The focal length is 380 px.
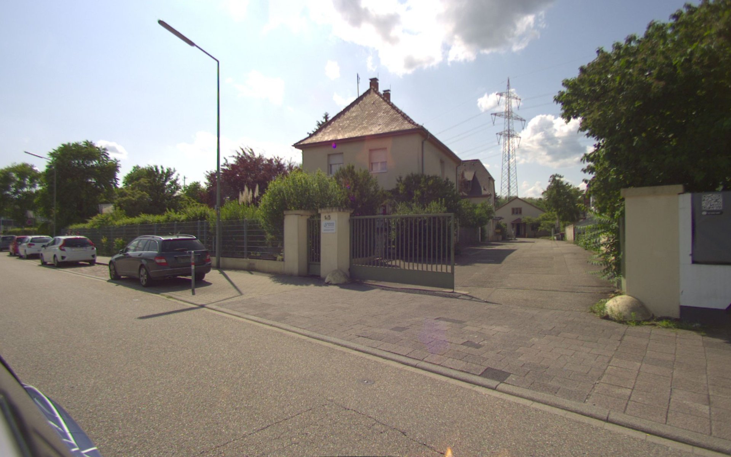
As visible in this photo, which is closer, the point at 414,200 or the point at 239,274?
the point at 239,274

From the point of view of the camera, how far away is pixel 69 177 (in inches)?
1556

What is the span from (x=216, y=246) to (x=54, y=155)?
35398mm

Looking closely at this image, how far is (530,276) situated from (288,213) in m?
8.11

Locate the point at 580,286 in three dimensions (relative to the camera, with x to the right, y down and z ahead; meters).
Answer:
(5.86, 1.54, 10.07)

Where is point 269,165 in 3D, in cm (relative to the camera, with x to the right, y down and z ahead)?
(-615, -407, 2589)

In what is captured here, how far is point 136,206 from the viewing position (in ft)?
142

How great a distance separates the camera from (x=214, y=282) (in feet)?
38.1

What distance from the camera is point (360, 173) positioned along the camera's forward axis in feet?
54.4

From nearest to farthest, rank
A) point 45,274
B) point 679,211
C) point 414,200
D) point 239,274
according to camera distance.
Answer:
point 679,211
point 239,274
point 45,274
point 414,200

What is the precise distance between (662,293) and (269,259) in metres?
11.0

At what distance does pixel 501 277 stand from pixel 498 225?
50994 mm

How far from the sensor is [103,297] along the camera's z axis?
922cm

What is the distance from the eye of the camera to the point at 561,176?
2160 inches

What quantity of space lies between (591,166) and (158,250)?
36.0ft

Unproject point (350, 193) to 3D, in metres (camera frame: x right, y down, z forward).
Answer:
(-0.36, -1.34, 15.34)

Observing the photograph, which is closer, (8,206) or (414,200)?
(414,200)

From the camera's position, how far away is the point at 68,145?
39309 millimetres

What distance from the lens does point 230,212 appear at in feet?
53.4

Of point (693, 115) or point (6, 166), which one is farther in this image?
point (6, 166)

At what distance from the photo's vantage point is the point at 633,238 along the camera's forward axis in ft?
24.0

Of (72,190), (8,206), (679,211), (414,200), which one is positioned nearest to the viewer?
(679,211)

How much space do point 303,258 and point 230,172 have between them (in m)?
13.9
